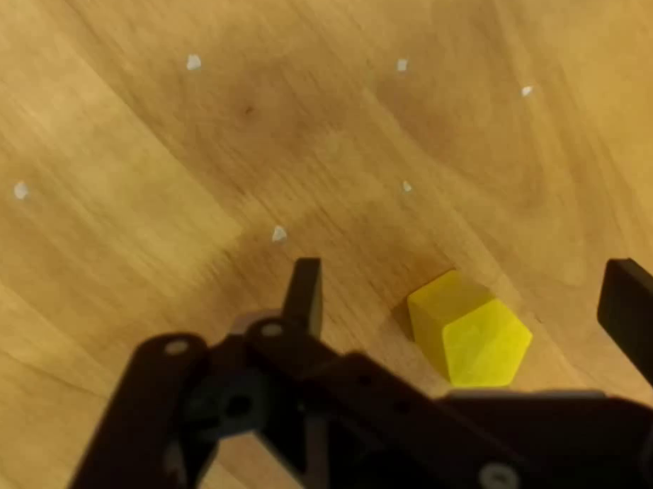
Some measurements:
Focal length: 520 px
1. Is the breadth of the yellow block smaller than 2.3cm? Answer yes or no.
No.
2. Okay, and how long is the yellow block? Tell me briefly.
I'd guess 5.4cm.
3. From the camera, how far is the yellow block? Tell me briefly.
Around 20.6cm.
